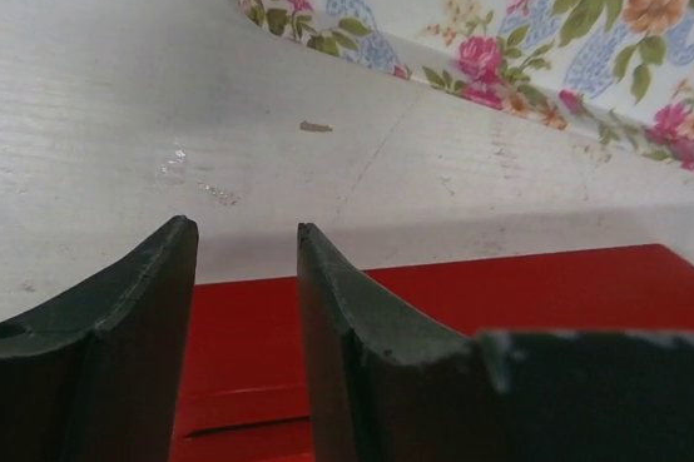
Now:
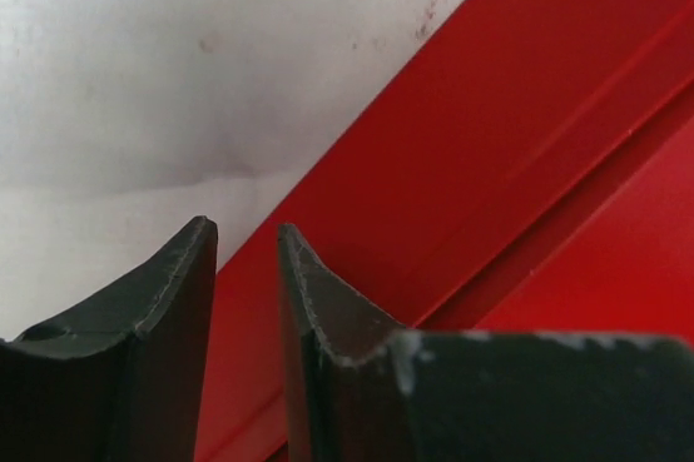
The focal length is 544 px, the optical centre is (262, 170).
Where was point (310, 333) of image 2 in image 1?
on the gripper
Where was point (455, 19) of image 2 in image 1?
hidden
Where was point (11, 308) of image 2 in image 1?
out of view
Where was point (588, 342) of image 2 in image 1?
on the gripper
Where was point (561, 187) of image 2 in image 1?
out of view
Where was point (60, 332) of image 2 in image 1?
on the gripper
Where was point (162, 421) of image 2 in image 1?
on the gripper
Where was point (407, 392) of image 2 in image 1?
on the gripper
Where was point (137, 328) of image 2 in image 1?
on the gripper
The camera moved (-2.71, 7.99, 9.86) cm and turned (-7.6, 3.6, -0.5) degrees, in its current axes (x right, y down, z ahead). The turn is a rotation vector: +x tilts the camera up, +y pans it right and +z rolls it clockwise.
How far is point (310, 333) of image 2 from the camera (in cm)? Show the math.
Same point in image 1: it moves with the camera, so can't triangulate
Depth by eye ≈ 7.5 cm
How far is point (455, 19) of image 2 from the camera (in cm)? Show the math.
Same point in image 1: hidden, so can't triangulate
Depth by eye ≈ 15.1 cm
